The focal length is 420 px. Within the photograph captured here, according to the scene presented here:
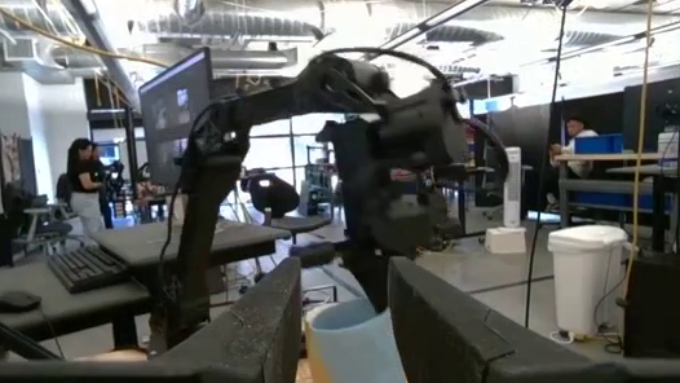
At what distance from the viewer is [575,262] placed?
2671mm

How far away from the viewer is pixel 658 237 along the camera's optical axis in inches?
108.87

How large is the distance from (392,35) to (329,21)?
76.7 centimetres

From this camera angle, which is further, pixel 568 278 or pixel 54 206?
pixel 54 206

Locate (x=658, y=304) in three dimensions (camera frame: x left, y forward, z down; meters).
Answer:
(-1.513, 2.093, 0.541)

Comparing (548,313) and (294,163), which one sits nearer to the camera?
(548,313)

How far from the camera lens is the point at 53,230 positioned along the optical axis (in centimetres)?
442.4

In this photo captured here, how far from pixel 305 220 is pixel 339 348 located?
2600mm

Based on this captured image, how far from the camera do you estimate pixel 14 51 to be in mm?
4614

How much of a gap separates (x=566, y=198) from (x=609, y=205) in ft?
1.555

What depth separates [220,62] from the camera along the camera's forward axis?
5.312 metres

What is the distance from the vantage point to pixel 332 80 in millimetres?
436

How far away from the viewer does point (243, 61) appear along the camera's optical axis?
17.614 feet

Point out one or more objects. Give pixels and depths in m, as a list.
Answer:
- blue mug [350,352]: 0.411 m

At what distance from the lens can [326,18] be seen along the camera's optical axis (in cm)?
481.1

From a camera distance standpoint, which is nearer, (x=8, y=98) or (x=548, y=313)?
(x=548, y=313)

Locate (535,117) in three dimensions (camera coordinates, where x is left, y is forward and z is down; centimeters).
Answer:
(-226.2, 506.5, -86.1)

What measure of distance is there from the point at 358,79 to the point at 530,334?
0.394m
